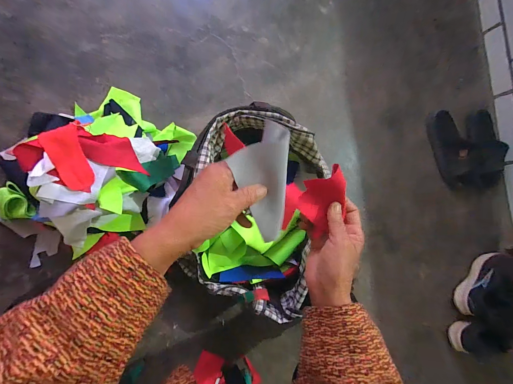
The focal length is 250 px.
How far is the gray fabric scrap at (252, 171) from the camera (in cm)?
28.8
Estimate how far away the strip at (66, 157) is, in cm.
49.2
